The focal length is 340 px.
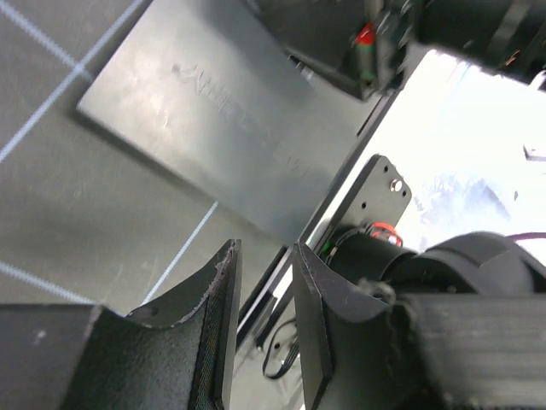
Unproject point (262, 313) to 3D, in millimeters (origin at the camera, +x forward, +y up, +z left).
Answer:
(270, -86, 9)

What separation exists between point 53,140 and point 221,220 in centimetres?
10.9

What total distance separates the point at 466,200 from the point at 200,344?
423 millimetres

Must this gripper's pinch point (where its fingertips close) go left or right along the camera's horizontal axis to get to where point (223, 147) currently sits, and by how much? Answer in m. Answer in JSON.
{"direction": "left", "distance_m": 0.026}

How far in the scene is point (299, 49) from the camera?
200 mm

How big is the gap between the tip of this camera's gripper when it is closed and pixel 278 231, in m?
0.084

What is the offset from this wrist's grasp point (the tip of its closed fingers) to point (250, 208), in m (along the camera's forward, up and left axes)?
(0.067, 0.017, 0.012)

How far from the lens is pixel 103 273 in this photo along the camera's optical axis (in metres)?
0.198

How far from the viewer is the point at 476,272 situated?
0.180m

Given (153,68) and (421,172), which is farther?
(421,172)

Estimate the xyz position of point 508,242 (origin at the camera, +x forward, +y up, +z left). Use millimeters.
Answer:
(207, -22, -147)

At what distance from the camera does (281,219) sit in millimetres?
232

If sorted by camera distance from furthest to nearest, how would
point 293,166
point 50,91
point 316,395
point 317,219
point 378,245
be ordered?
point 317,219 > point 378,245 > point 293,166 > point 50,91 > point 316,395

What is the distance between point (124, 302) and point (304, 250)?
0.454 ft

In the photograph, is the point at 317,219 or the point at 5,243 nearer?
the point at 5,243

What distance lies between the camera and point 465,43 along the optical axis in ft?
0.466

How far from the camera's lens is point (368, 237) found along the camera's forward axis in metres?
0.275

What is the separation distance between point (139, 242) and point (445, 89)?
1.072 feet

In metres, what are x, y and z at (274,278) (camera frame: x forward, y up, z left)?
(0.273, -0.058, 0.000)

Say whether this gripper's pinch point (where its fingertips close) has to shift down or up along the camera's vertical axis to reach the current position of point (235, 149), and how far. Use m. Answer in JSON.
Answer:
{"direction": "up", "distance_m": 0.053}

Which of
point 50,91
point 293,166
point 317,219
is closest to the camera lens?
point 50,91

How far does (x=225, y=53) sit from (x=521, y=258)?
0.210 metres

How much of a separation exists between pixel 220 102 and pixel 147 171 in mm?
60

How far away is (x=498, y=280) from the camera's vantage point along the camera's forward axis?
7.13 inches

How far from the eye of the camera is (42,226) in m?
0.176

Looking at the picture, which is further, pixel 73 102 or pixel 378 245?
pixel 378 245

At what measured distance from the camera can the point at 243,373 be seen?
272mm
